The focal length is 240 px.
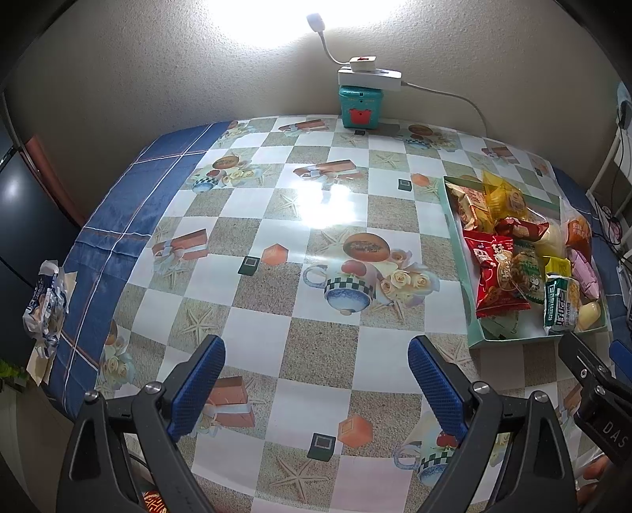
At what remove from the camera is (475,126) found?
1.294ft

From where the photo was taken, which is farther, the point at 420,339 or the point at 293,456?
the point at 293,456

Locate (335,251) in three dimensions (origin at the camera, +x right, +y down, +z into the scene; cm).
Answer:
(2.3, -2.3, 27.5)

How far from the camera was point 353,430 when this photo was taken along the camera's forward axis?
17.6 cm

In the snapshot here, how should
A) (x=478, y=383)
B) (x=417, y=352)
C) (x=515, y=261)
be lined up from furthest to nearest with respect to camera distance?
(x=515, y=261)
(x=417, y=352)
(x=478, y=383)

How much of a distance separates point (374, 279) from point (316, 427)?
159 millimetres

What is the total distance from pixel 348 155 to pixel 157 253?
33.7 cm

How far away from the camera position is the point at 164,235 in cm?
31.3

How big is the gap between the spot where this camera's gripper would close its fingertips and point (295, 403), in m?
0.105

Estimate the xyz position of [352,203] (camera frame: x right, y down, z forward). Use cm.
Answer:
(5.0, -9.0, 31.2)

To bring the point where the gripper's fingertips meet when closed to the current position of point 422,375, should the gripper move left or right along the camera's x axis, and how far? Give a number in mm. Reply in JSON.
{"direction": "right", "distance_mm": 48}

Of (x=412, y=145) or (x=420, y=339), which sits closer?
(x=420, y=339)

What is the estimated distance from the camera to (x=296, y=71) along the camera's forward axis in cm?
38.4

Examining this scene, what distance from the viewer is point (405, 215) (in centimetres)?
29.7

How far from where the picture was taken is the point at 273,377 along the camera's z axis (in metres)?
0.207

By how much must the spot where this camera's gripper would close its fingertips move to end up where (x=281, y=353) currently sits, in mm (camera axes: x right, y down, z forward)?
(-31, 43, 89)

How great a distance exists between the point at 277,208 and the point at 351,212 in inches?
3.92

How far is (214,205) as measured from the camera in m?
0.334

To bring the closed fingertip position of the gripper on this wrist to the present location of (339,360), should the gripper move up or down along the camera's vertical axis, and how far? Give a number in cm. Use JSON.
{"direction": "down", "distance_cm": 4.7}

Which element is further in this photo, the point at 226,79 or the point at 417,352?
the point at 226,79

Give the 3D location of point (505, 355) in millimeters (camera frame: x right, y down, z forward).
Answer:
(207, 92, 191)

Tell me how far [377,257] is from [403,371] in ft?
0.417

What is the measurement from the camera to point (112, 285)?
0.274 m

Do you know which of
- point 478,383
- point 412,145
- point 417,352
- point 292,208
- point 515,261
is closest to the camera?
point 478,383

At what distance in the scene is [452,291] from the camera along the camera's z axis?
23.7 cm

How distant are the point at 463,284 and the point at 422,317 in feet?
0.208

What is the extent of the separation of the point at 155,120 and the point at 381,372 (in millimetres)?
804
